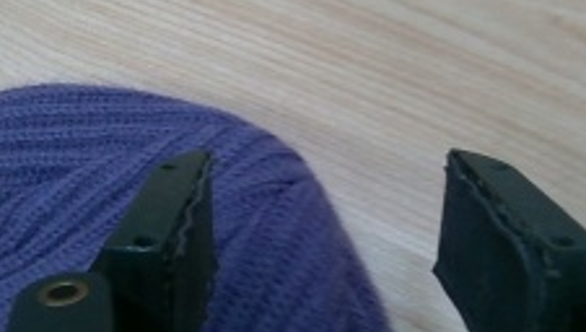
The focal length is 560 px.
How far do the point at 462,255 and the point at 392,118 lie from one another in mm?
71

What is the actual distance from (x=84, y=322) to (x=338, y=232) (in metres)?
0.089

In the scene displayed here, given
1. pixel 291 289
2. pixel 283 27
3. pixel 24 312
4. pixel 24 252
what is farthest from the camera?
pixel 283 27

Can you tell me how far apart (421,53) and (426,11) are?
1.5cm

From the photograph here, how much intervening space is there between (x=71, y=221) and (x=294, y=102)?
0.069 meters

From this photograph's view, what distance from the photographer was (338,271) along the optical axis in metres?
0.126

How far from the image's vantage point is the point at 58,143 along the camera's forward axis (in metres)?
0.158

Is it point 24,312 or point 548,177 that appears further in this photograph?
point 548,177

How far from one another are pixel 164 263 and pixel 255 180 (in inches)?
2.76

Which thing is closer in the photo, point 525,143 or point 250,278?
point 250,278

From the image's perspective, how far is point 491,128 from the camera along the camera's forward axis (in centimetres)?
15.6

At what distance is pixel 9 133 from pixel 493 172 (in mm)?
133

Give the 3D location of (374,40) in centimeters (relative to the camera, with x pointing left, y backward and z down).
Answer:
(-2.4, -16.9, -3.8)

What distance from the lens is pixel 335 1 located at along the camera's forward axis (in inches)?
6.92

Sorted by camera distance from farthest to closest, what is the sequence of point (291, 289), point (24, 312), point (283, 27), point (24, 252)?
point (283, 27)
point (24, 252)
point (291, 289)
point (24, 312)

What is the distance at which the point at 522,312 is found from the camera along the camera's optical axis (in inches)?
2.95

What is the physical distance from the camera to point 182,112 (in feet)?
0.524

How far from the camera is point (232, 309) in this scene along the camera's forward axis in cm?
11.5

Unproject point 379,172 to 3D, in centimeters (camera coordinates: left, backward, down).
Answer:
(-2.4, -15.4, 0.2)

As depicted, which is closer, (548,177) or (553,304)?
(553,304)

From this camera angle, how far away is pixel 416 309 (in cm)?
14.1

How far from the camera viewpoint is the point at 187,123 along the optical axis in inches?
6.20

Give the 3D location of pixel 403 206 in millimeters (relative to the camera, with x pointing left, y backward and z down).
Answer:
(-29, -150, 11)
